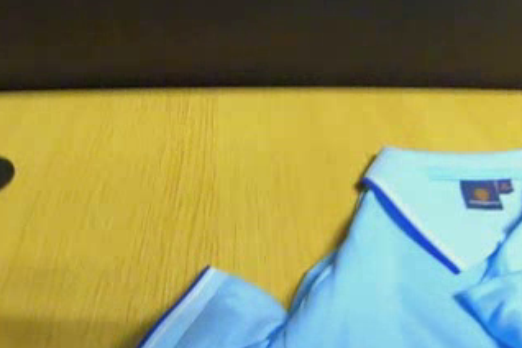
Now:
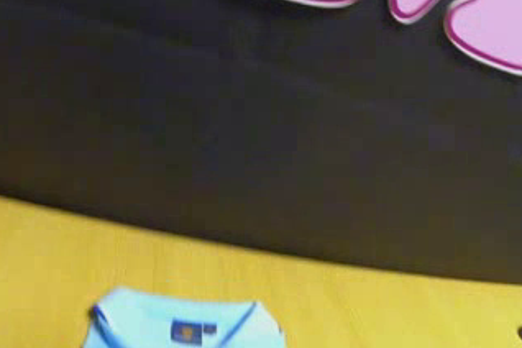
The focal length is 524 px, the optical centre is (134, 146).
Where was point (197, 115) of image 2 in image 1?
out of view
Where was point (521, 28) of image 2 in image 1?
out of view
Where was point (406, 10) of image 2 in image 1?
out of view
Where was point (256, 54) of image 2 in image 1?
out of view
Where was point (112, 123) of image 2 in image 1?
out of view
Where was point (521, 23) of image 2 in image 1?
out of view
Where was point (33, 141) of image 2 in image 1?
out of view
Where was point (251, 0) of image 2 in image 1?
out of view
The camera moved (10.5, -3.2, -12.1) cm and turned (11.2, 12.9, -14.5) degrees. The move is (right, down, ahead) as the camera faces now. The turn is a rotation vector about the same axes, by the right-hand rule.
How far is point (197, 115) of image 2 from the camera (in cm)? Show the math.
Match in image 1: out of view, so can't triangulate
Depth ≈ 46.8 cm
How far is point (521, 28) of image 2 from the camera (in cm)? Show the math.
Match in image 1: out of view, so can't triangulate
Depth ≈ 38.9 cm
